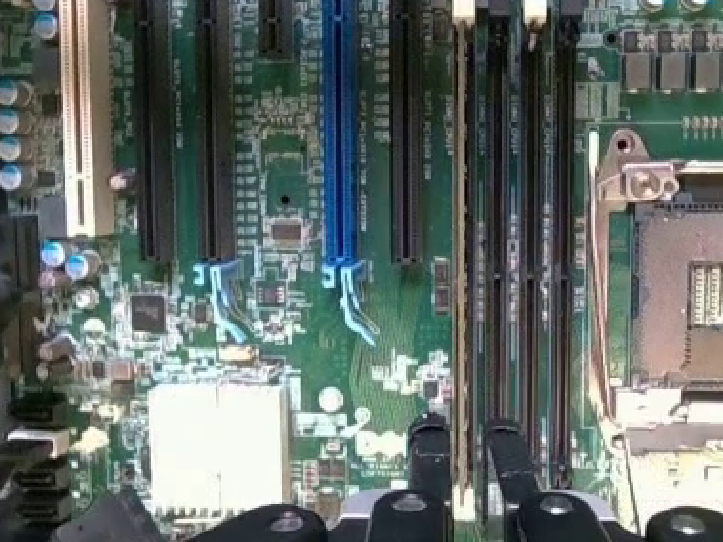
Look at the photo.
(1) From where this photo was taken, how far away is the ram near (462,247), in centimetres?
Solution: 23.5 cm
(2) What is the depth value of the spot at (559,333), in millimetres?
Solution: 233 mm
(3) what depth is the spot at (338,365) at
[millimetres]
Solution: 248 mm
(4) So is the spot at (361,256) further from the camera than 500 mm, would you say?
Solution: no
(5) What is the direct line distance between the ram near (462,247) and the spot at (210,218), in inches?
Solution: 3.2 in
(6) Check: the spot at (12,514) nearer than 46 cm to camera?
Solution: yes
